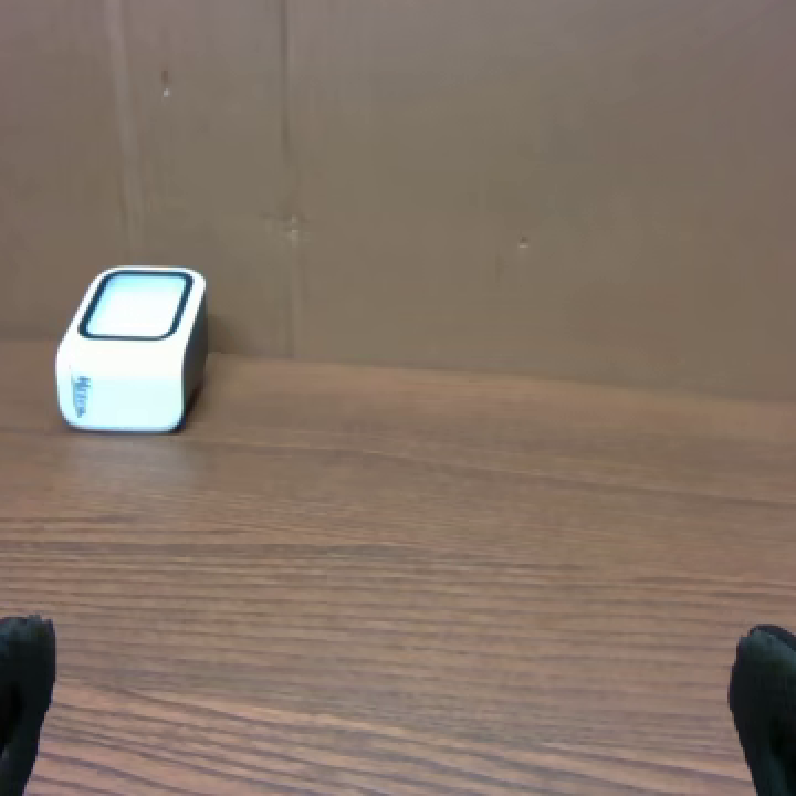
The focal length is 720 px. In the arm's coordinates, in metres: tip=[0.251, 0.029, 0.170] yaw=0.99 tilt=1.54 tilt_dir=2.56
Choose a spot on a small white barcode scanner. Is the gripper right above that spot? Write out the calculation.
Small white barcode scanner: pixel (135, 350)
Spot straight below the gripper: below the image
Gap right in the image ≈ -0.177 m
Gap up in the image ≈ 0.388 m
Image right, in the arm's axes = (cos(yaw), sin(yaw)) = (cos(0.99), sin(0.99)) = (0.549, 0.836)
Image up, in the arm's axes = (-sin(yaw), cos(yaw)) = (-0.836, 0.549)
Move = gap right × image right + gap up × image up = -0.177 × (0.549, 0.836) + 0.388 × (-0.836, 0.549) = (-0.422, 0.065) m
Goal = tip + move = (0.251, 0.029) + (-0.422, 0.065) = (-0.171, 0.094) m
Distance to move = √((-0.422)² + 0.065²) = 0.427 m
Lined up (within 0.02 m)? 0.427 ≥ 0.02, so no
